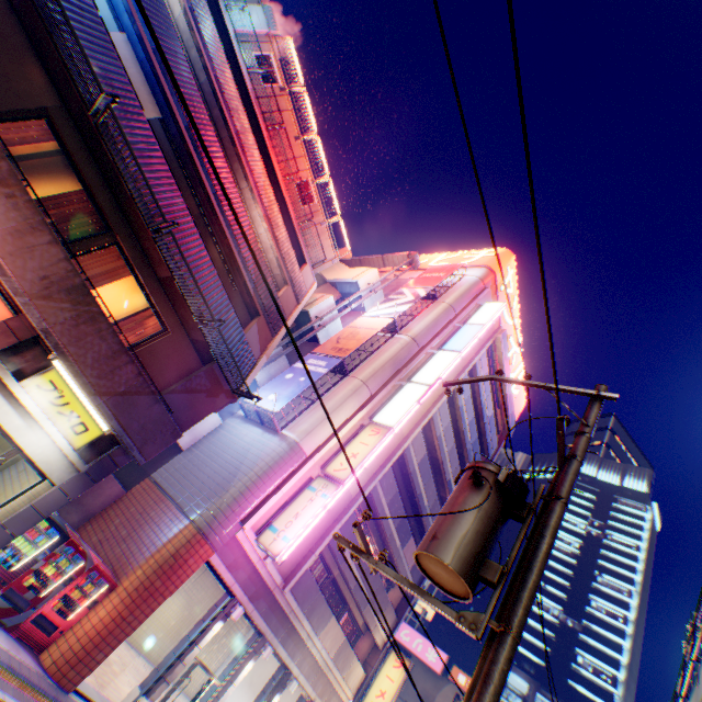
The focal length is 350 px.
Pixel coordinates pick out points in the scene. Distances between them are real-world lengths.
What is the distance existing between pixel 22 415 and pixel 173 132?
9.48 meters

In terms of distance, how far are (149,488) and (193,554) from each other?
13.7ft

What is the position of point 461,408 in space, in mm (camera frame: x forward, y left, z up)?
(24328, -7641, -3991)

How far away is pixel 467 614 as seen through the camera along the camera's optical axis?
12.7 ft

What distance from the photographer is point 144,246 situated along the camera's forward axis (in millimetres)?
9680

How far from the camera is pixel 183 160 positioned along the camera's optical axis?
11977 millimetres

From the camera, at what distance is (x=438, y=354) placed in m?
20.4

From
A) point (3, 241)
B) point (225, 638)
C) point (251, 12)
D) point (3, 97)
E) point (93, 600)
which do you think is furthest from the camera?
point (225, 638)

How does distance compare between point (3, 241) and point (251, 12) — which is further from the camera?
point (251, 12)

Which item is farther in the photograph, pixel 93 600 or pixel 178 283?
pixel 93 600

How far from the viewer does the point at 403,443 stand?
19328 mm

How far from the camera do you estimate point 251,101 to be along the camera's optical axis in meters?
16.7

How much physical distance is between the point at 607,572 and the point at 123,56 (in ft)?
246

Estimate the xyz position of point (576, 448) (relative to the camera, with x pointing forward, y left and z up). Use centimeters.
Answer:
(528, -339, -146)

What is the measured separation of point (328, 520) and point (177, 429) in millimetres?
9142

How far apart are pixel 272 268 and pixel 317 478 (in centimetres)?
1010

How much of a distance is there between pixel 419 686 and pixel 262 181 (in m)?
35.3

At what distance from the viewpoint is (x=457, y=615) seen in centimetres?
388

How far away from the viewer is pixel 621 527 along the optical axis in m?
57.8

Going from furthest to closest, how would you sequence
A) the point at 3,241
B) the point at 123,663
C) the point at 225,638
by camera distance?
the point at 225,638 > the point at 123,663 > the point at 3,241

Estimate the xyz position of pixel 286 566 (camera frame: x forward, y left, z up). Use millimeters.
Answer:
(14422, 2636, -8856)

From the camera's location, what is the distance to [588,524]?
5953cm
